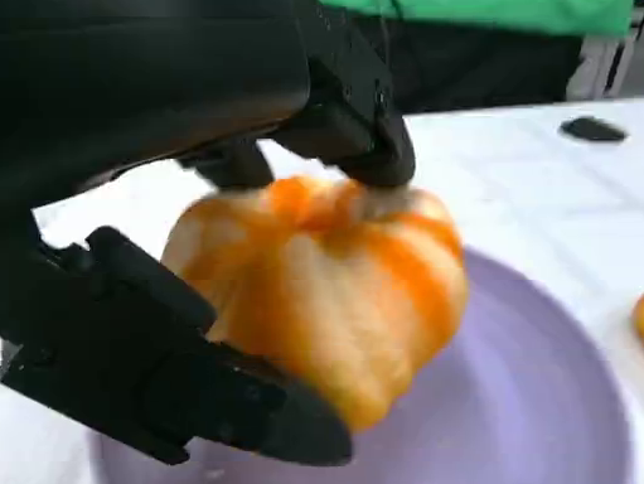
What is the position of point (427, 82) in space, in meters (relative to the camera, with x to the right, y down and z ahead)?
(0.145, -0.220, 0.682)

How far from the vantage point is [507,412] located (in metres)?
0.21

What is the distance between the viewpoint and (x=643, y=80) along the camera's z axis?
56.54 inches

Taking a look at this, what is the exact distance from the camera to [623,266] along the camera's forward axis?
0.30 m

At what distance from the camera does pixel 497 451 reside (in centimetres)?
19.3

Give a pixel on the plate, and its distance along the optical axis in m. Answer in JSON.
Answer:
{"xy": [526, 441], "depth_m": 0.194}

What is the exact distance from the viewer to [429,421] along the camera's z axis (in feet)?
0.68

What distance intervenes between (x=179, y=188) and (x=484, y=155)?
26.0cm

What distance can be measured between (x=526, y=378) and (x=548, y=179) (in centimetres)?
22.8

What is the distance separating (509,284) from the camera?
0.796 ft

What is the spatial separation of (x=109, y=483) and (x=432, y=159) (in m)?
0.35

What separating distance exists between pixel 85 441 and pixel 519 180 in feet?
1.13

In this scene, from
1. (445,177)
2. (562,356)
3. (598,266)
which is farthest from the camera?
(445,177)

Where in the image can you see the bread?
(332, 279)

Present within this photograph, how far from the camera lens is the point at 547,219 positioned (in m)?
0.34

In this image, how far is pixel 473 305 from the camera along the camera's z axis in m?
0.25

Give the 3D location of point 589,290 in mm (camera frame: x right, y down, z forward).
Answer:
(150, 27, 278)

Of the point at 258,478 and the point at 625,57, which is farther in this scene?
the point at 625,57

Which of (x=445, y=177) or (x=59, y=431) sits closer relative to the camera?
(x=59, y=431)
